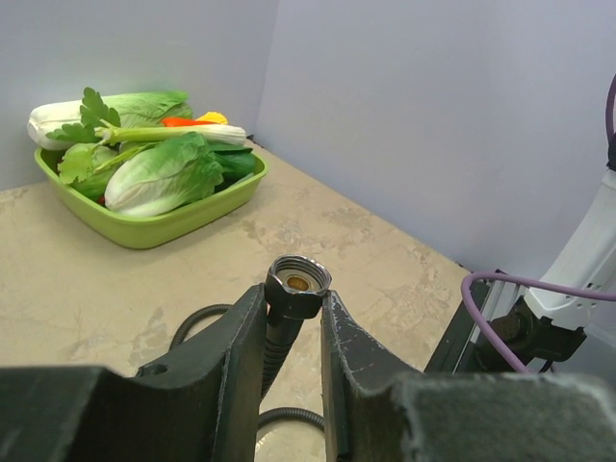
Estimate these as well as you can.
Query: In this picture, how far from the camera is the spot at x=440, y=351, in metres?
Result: Approximately 0.596 metres.
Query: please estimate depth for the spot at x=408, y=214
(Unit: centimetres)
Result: Depth: 89.6 centimetres.
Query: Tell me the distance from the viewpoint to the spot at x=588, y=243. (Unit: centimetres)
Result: It's about 44.1 centimetres away.
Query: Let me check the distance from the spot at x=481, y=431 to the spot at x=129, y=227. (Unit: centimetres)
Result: ~58.4 centimetres
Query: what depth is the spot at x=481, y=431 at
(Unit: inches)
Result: Roughly 1.2 inches.
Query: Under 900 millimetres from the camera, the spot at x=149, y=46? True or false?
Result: True.
